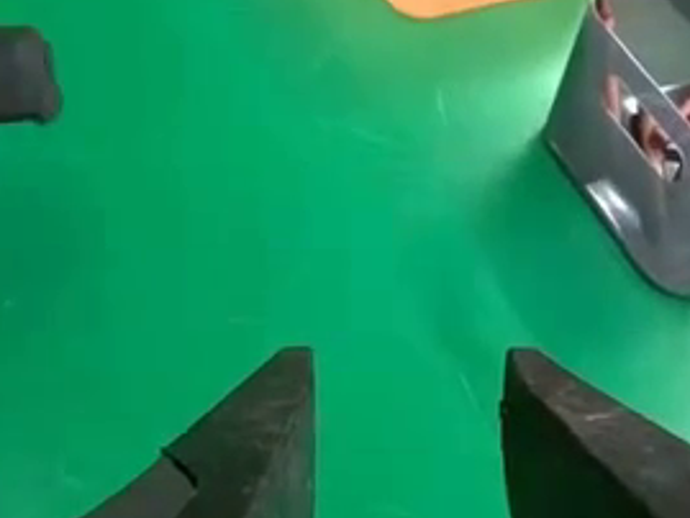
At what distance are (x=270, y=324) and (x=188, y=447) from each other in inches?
10.34

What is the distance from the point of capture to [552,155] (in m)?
0.430

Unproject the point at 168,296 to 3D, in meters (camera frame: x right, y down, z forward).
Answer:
(-0.071, 0.015, 0.337)

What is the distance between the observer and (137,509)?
6.5 centimetres

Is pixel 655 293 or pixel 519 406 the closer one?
pixel 519 406

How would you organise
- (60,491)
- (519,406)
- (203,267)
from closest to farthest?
1. (519,406)
2. (60,491)
3. (203,267)

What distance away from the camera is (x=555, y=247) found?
0.394 m

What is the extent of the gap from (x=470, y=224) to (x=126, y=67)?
0.183 metres

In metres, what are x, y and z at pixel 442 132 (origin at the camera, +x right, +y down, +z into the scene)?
(0.049, -0.065, 0.424)

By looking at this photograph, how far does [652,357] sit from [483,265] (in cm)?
8.5

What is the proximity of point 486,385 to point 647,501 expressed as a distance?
27.9cm

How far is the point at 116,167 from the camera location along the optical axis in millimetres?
369

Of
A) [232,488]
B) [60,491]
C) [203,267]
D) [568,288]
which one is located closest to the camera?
[232,488]

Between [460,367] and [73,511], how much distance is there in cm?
15.9

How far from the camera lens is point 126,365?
315mm

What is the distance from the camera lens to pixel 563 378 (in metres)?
0.096

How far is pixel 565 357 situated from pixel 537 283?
0.126 ft

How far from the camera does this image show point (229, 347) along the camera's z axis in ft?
1.081

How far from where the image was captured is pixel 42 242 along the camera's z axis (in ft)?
1.113

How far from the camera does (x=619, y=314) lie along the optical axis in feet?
1.244

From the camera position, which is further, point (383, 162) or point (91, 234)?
point (383, 162)

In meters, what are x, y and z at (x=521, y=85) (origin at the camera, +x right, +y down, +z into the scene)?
(0.097, -0.095, 0.459)
